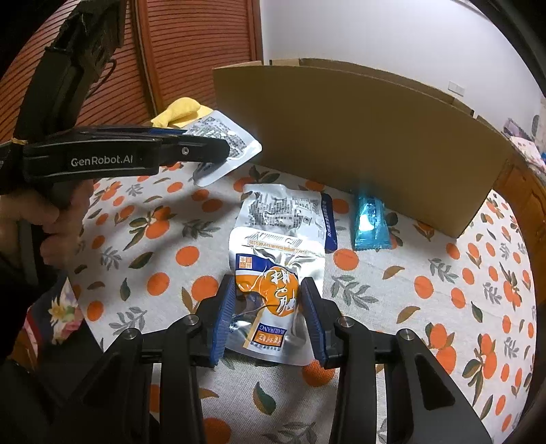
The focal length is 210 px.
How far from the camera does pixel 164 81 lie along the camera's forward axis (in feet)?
2.060

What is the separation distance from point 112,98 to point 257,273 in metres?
0.843

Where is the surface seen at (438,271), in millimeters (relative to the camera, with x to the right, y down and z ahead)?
(154, 40, 139)

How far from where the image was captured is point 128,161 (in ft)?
0.262

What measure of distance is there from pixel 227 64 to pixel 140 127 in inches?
41.54

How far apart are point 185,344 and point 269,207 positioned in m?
0.131

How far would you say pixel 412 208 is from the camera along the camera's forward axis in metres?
0.174

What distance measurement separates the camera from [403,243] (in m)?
0.163

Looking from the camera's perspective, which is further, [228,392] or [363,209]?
[363,209]

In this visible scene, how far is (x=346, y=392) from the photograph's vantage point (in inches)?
1.70

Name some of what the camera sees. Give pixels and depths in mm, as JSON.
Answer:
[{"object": "blue packet", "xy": [370, 219], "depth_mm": 167}, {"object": "box wall", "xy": [358, 137], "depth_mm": 160}]

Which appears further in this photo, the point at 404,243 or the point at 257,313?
the point at 404,243

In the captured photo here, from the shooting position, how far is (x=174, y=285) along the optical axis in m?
0.148

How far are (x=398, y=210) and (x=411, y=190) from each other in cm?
2.9

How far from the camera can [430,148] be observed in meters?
0.125

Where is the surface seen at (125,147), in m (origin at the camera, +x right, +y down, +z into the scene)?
(-0.065, -0.037, 0.076)

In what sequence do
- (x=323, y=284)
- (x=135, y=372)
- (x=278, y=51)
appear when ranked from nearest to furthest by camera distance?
(x=135, y=372), (x=323, y=284), (x=278, y=51)

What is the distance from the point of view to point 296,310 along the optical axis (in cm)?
10.9
